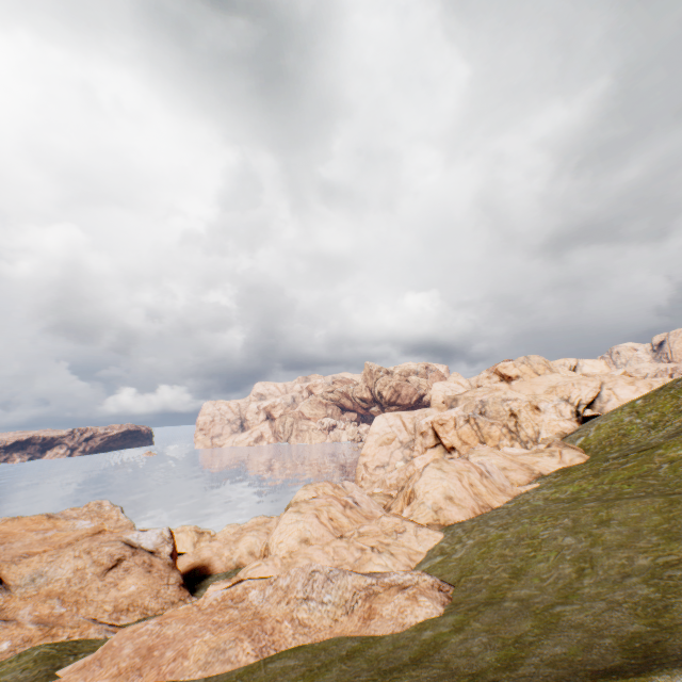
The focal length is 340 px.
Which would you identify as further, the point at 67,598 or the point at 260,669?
the point at 67,598

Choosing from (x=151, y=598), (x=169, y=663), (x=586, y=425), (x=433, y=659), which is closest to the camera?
(x=433, y=659)

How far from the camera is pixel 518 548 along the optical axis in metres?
20.7

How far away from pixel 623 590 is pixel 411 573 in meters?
9.54

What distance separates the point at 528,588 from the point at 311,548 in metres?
15.0

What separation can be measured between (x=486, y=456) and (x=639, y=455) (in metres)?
18.7

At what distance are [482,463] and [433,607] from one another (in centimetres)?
3287

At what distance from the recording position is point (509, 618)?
12766mm

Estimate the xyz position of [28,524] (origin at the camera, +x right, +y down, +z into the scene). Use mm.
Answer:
(-35541, 20889, 38750)

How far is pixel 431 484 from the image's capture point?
119 feet

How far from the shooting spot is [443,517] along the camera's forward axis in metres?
32.5

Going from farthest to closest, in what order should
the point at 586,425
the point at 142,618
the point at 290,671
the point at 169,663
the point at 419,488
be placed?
the point at 586,425 → the point at 419,488 → the point at 142,618 → the point at 169,663 → the point at 290,671

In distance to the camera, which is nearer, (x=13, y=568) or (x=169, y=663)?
(x=169, y=663)

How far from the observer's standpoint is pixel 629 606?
11.1 metres

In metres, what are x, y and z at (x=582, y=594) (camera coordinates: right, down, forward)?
(9.54, 10.00, 13.48)

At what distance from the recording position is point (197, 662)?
47.4 feet

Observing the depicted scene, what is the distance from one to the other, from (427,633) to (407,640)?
88 cm

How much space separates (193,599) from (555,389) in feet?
259

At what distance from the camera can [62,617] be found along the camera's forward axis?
22.4m

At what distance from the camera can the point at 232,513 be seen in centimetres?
7669

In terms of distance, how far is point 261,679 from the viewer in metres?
12.3

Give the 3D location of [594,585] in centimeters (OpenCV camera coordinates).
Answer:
(1039, 1004, 1400)

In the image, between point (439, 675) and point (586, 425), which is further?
point (586, 425)
